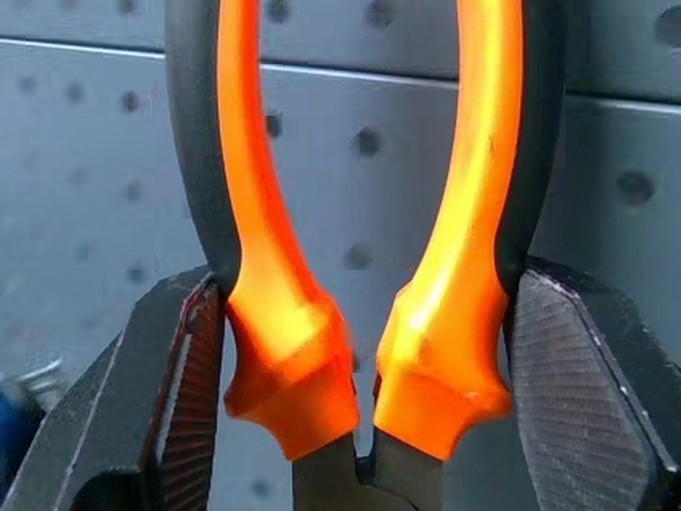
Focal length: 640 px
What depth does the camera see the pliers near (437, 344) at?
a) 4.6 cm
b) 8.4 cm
b
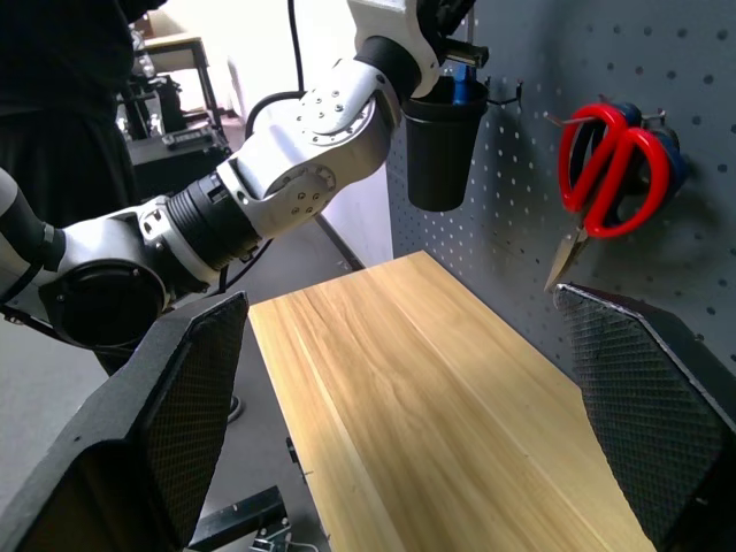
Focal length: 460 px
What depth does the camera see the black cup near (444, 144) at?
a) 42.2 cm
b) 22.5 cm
a
